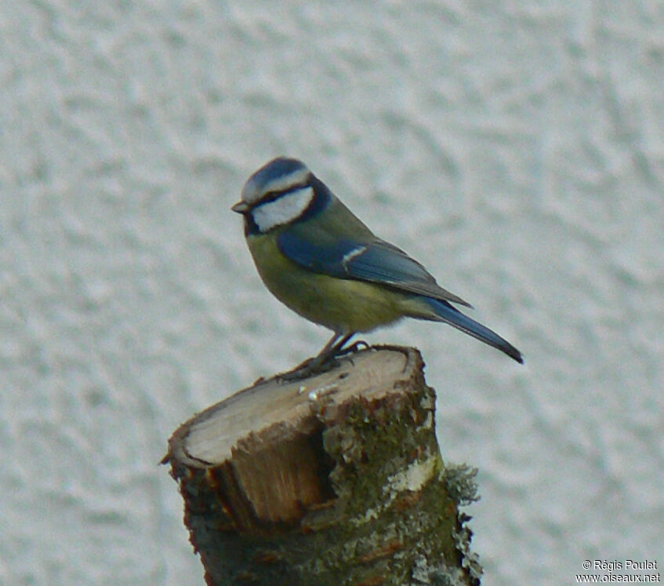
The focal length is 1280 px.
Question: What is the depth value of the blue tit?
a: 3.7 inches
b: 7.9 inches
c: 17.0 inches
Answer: c

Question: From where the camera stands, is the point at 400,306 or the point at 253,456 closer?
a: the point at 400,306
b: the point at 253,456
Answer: b

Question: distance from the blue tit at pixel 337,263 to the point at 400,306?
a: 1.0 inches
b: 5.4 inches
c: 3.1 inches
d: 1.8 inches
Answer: a

